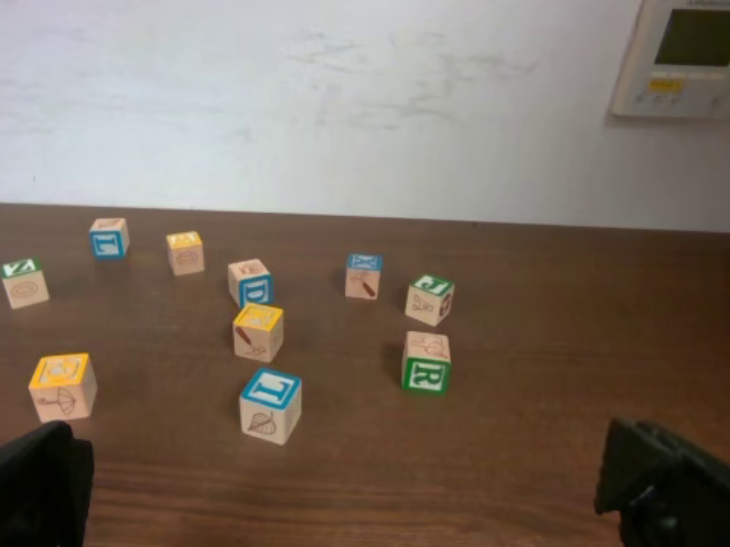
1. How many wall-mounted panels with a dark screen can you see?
Just one.
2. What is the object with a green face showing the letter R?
It is a wooden alphabet block.
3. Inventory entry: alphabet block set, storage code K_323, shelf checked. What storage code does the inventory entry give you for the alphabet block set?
K_323
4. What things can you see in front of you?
I can see wooden letter blocks on a dark brown table, a pale wall, a white wall-mounted panel with a dark screen, and black gripper tips at the edges.
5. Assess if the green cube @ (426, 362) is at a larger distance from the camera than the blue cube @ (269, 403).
yes
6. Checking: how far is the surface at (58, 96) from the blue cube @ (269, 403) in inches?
18.4
